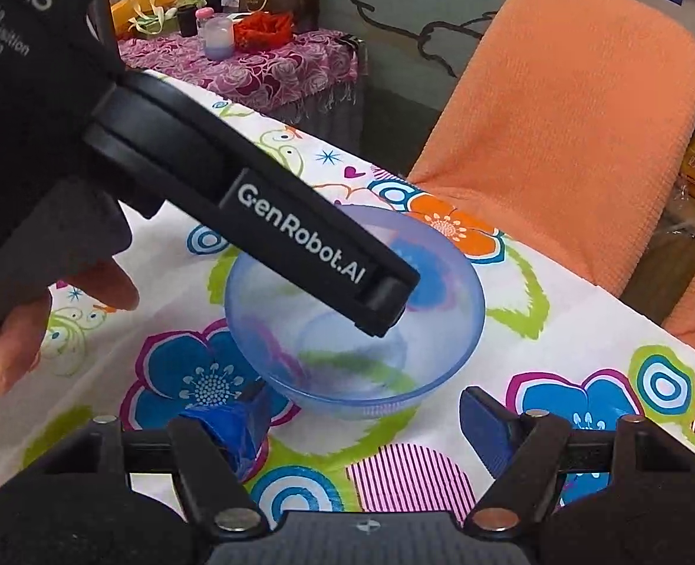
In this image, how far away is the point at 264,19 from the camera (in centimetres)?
119.5

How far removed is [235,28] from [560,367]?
4.429ft

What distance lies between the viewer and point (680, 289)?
2.330ft

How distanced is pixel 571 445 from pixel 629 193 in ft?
1.839

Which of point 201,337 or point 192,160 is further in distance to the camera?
point 201,337

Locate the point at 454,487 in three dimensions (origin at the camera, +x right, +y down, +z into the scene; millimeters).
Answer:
(42, 83, 160)

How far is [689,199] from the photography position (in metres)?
0.714

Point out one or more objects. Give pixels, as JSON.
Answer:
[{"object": "bowl", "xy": [429, 346]}]

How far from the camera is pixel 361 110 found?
1480 mm

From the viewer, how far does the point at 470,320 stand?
5.83 inches

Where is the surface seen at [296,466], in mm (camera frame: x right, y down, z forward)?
(-21, 74, 166)

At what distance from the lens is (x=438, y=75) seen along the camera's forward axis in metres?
1.253

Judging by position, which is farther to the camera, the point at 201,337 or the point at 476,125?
the point at 476,125

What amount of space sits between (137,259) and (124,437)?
18.7cm

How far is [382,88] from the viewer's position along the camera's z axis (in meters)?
1.405

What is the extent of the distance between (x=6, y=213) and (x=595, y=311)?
0.877ft

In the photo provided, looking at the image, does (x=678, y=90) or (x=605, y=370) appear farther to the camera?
(x=678, y=90)

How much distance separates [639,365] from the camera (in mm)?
199
